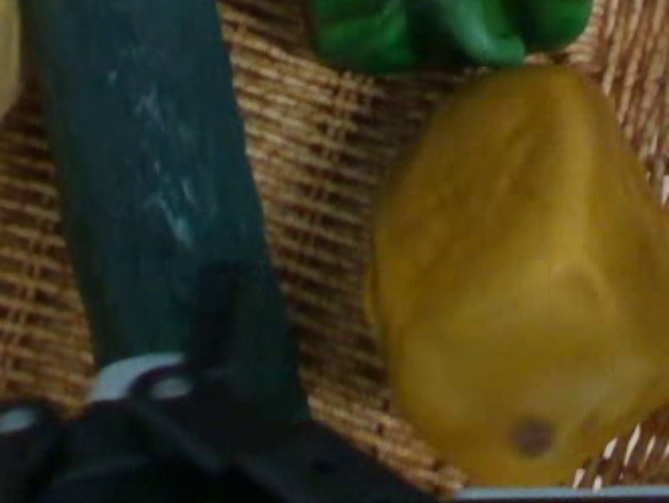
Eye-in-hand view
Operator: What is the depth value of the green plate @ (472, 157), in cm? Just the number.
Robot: not in this picture
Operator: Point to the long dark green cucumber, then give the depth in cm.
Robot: (111, 25), 22.4 cm
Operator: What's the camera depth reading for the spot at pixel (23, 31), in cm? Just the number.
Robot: 23.9
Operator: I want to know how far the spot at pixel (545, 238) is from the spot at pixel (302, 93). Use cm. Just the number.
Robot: 9.4
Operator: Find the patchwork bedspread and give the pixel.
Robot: not visible
